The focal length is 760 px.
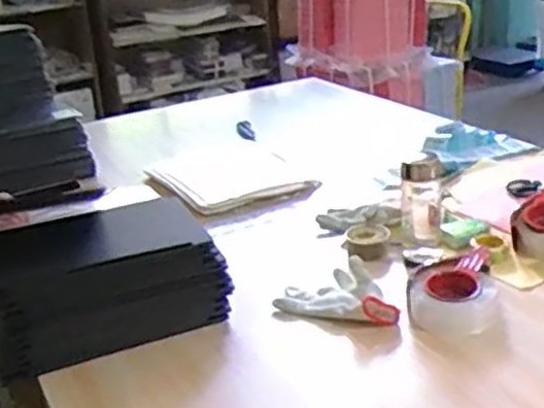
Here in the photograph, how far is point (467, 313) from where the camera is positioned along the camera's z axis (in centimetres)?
108.4

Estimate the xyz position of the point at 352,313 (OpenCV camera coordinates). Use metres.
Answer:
(0.119, 0.162, 1.119)

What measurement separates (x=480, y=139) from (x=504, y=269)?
0.63 metres

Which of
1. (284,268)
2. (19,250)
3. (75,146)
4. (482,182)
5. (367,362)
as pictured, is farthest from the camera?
(75,146)

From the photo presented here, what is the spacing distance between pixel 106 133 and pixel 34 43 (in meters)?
0.58

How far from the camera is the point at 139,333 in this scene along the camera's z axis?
3.659ft

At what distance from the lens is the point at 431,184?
125.9 cm

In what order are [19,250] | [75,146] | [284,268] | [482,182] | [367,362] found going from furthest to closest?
[75,146] → [482,182] → [284,268] → [19,250] → [367,362]

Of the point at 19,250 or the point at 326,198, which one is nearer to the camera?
the point at 19,250

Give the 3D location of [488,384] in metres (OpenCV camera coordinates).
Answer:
(0.281, 0.235, 0.981)

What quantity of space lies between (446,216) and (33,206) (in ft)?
2.39

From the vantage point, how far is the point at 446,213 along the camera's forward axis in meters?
1.41

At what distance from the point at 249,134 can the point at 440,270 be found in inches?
37.54

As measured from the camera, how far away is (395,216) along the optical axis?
4.520 feet

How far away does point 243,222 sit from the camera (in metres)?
1.53

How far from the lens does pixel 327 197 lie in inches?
62.92

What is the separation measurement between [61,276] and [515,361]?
63.0cm

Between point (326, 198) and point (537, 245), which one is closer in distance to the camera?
point (537, 245)

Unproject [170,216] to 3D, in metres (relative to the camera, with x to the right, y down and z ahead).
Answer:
(-0.158, 0.020, 1.192)

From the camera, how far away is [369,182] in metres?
1.62

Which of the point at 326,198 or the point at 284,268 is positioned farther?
the point at 326,198

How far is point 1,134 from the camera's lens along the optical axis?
5.779 ft

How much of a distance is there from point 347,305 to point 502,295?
0.23m
